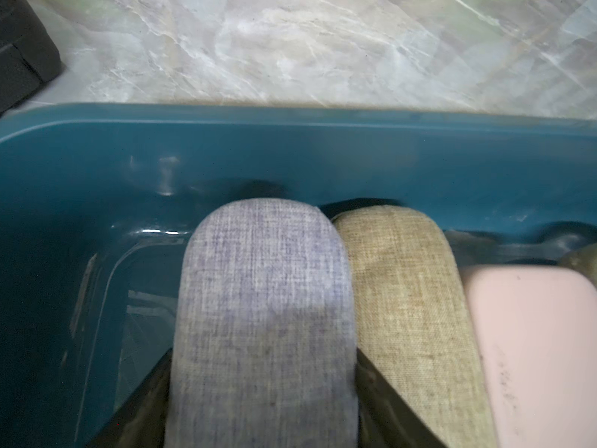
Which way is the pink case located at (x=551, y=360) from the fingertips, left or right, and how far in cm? Right: 12.3 cm.
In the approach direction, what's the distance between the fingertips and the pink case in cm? 0.8 cm.
